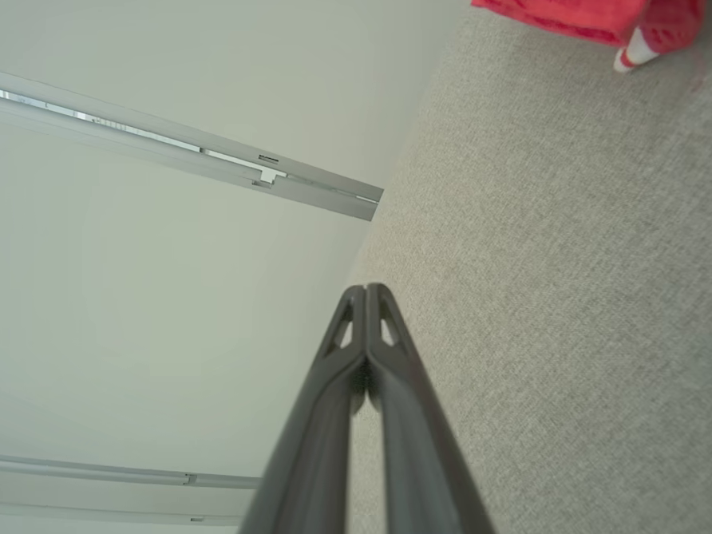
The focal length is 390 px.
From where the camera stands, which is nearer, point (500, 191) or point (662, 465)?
point (662, 465)

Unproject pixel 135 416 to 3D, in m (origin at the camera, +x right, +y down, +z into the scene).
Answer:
(-0.590, 0.400, 1.039)

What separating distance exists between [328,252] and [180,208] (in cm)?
30.0

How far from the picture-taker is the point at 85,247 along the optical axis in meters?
0.756

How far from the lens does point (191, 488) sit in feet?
4.154

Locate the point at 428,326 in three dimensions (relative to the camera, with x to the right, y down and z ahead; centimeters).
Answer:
(4.9, 4.0, 26.5)

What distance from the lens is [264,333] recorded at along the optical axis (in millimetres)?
934

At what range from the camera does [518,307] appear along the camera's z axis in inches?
7.66

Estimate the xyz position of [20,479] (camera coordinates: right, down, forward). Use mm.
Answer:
(-982, 623, 1102)

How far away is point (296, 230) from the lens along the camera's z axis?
79.6 centimetres

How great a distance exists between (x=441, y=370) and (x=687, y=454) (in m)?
0.131

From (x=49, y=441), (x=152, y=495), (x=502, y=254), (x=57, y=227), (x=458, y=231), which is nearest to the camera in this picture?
(x=502, y=254)

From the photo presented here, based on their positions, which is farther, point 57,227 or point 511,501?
point 57,227

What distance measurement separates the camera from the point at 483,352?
0.691 ft

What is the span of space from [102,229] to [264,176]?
0.329 metres

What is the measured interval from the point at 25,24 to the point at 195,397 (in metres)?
0.855

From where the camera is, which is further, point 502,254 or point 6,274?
point 6,274

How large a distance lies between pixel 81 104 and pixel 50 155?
0.363 ft

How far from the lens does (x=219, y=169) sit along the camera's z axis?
70.4 centimetres

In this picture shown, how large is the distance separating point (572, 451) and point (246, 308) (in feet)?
2.638

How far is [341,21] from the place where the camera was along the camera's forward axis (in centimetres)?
61.4

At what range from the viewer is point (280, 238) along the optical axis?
0.801m

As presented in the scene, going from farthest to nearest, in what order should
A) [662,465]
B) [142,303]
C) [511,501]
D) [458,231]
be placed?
[142,303] > [458,231] > [511,501] > [662,465]
